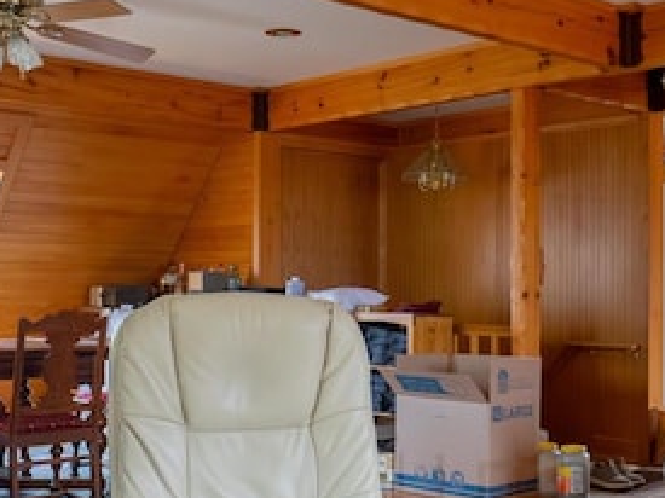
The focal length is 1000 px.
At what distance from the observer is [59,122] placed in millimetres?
6823

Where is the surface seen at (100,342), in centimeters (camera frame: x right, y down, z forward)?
(-107, 43, 473)

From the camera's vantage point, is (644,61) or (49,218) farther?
(49,218)

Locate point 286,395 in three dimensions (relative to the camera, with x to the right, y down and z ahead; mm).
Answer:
(-107, 352, 2409)

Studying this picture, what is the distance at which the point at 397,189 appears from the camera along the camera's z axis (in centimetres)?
830

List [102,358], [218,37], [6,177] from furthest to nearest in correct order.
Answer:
[6,177] → [218,37] → [102,358]

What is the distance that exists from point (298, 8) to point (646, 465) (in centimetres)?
340

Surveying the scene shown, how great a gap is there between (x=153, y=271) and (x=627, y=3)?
458 cm

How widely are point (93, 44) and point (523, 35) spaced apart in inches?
79.0

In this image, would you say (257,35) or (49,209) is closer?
(257,35)

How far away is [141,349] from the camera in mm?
2321

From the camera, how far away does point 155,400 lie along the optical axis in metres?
2.30

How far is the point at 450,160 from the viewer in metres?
7.37

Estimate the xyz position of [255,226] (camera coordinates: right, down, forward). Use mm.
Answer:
(-552, -164, 7362)

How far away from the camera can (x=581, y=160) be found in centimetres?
659

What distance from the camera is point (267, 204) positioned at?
24.2 feet

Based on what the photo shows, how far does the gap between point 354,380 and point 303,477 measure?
10.5 inches

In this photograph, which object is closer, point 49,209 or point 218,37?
point 218,37

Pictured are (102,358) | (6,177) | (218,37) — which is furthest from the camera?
(6,177)

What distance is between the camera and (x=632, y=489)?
5.18 metres

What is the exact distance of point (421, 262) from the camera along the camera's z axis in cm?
801

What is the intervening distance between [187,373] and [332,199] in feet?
18.7

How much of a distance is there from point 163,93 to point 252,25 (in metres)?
1.60
